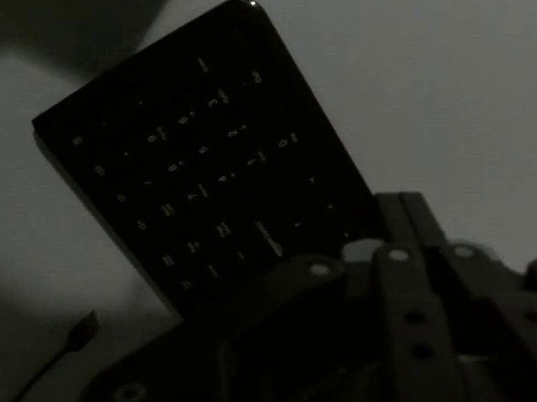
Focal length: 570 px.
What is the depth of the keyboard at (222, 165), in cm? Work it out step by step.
Physical span ≈ 13.9 cm
Edge pixels: (108, 233), (320, 108)
Apparent span = √((320 - 108)² + (233 - 108)²) = 246 px
Distance = focal length · physical span / apparent span = 570 · 13.9 / 246 = 32.2 cm
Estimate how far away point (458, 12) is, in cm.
28.9
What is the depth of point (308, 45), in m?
0.299
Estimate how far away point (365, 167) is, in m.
0.327
